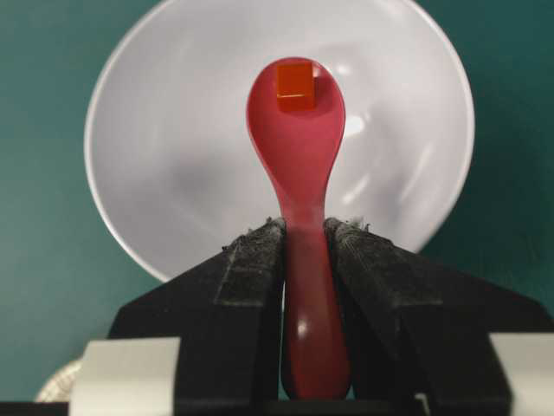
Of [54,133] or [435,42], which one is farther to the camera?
[54,133]

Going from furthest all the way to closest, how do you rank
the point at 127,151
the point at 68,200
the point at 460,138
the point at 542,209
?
the point at 68,200 > the point at 542,209 > the point at 127,151 > the point at 460,138

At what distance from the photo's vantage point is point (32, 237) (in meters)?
0.29

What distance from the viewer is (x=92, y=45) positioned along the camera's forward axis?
0.33 meters

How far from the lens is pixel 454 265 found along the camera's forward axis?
0.26 m

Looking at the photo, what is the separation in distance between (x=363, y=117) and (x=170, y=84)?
0.303ft

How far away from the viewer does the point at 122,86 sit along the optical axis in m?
0.24

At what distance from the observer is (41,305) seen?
0.910ft

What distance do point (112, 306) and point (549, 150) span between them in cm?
22.8

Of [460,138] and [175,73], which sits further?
[175,73]

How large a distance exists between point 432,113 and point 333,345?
132mm

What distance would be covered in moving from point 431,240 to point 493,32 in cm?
12.3

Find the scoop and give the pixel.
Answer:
(294, 85)

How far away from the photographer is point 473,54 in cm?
29.9

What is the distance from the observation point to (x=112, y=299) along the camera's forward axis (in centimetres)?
27.5

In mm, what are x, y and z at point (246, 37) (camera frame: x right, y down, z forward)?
(-13, -86, 270)

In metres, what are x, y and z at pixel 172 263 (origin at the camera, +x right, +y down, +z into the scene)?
(-0.039, 0.018, 0.217)

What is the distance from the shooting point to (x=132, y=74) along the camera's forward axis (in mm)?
246
